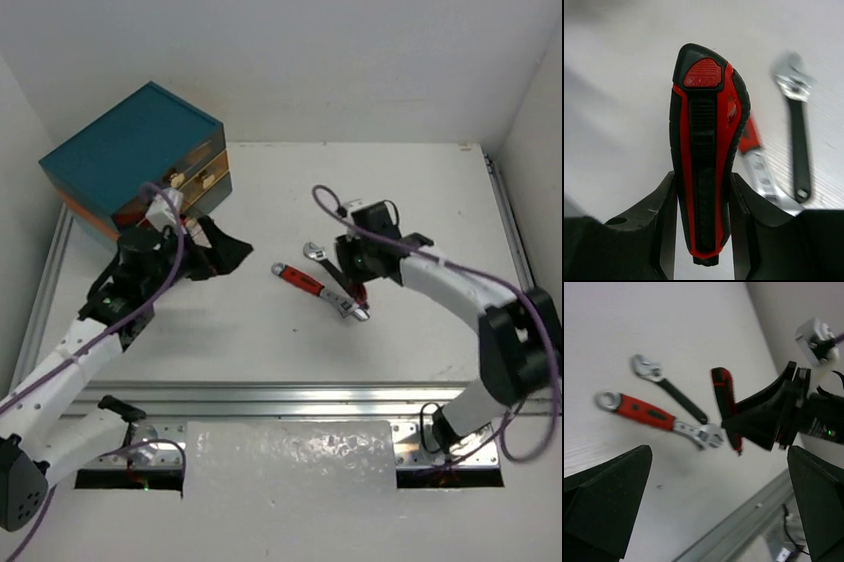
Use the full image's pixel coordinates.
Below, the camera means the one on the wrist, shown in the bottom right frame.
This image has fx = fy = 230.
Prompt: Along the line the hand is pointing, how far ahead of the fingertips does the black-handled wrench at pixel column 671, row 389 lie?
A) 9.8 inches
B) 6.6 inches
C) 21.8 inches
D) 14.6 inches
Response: A) 9.8 inches

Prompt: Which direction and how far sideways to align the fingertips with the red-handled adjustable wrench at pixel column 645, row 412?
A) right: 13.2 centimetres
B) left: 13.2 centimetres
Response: B) left: 13.2 centimetres

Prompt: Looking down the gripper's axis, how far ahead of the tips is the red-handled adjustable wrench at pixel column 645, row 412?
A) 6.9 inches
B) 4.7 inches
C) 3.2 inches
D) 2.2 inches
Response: A) 6.9 inches

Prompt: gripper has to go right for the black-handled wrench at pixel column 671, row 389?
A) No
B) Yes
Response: A) No

